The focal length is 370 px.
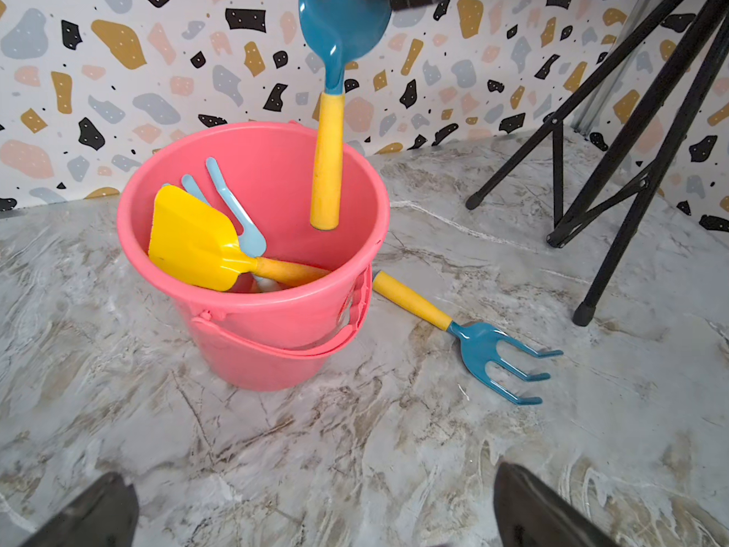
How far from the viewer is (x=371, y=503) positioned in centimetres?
32.5

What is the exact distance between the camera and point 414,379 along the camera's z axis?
0.406 m

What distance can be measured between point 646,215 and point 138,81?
2.517ft

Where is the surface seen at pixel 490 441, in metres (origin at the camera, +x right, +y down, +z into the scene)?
(0.119, 0.153, 0.378)

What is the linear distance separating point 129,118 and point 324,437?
466mm

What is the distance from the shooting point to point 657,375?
0.459m

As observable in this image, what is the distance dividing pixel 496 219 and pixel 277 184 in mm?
355

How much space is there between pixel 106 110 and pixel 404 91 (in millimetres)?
449

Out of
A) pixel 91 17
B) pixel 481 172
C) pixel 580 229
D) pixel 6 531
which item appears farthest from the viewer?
pixel 481 172

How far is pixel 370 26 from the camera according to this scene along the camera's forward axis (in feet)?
0.755

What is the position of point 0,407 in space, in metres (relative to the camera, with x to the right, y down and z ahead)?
(-0.353, 0.122, 0.312)

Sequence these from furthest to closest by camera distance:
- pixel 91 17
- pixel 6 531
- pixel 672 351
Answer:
pixel 672 351 → pixel 91 17 → pixel 6 531

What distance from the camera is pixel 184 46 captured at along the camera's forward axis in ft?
1.475

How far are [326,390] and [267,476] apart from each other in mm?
94

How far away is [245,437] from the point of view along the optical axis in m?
0.339

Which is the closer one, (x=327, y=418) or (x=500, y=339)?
(x=327, y=418)

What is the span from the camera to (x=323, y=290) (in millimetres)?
232

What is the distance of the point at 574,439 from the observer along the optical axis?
0.394 metres

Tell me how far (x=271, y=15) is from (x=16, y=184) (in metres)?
0.417

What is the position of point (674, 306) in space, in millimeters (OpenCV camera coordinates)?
(389, 39, 531)

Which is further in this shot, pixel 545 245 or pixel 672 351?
pixel 545 245

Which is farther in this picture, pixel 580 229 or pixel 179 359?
pixel 580 229

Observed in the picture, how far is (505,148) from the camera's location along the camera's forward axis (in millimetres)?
724
